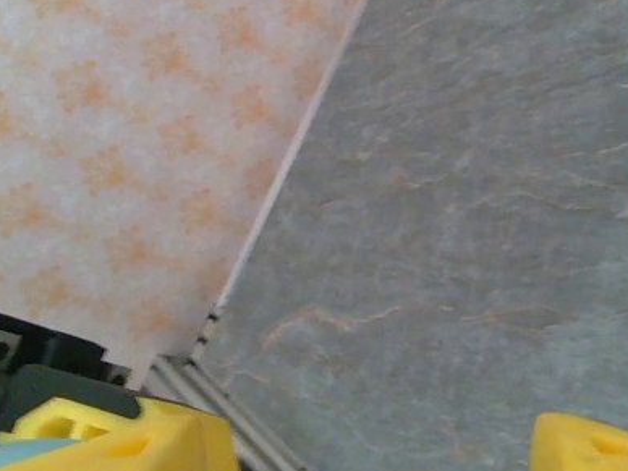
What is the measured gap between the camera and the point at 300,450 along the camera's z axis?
57.5 cm

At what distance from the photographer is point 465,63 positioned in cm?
57.9

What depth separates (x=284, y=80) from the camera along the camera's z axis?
0.801 m

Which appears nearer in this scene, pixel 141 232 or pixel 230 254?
pixel 141 232

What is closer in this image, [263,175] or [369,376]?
[369,376]

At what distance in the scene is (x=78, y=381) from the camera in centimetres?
17.7

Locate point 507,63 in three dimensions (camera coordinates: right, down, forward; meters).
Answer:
(0.171, -0.152, 0.542)

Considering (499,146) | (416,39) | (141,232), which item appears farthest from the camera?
(141,232)

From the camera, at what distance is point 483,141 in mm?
534

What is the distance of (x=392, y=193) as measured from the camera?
594 millimetres

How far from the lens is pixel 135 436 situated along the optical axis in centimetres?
8.6

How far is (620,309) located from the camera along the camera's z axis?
1.319 ft

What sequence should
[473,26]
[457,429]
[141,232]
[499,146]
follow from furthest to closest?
[141,232] → [473,26] → [499,146] → [457,429]

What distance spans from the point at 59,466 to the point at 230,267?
758 mm

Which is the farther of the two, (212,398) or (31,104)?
(212,398)

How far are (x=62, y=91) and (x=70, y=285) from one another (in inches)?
8.34

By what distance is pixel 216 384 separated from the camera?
70.1 cm

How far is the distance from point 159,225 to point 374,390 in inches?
13.97

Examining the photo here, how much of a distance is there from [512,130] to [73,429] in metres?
0.432

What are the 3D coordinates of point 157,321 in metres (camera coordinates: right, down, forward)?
(-0.189, 0.104, 0.795)

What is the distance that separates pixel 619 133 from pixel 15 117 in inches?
21.99

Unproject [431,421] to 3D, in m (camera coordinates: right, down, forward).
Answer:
(0.090, 0.142, 0.484)

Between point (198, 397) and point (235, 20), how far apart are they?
1.421 feet
